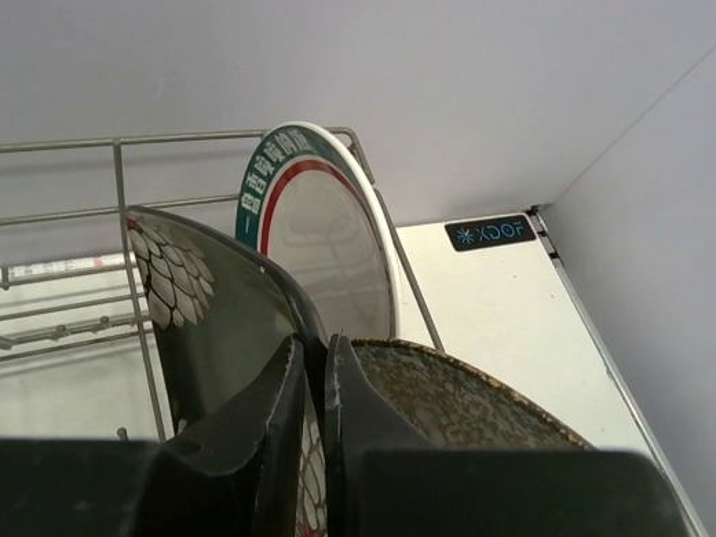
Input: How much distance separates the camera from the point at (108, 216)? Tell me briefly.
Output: 399 mm from the camera.
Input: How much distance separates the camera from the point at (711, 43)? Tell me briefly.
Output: 462 mm from the camera.
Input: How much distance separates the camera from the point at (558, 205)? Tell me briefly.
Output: 641 mm from the camera.
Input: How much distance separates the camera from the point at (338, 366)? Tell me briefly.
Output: 114 mm from the camera.
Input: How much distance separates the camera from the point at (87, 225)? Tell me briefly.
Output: 399 mm from the camera.
